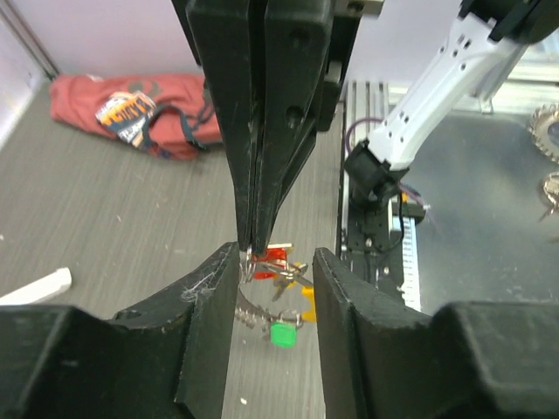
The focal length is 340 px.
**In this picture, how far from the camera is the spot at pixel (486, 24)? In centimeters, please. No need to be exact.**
approximately 36 centimeters

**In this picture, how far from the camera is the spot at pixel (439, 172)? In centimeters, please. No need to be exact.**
approximately 65 centimeters

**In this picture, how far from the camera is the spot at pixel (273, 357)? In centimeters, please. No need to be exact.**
approximately 51 centimeters

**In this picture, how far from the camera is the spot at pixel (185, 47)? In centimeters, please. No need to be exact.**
approximately 74 centimeters

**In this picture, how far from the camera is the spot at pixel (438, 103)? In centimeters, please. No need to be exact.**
approximately 41 centimeters

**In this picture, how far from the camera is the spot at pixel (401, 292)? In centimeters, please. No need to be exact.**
approximately 54 centimeters

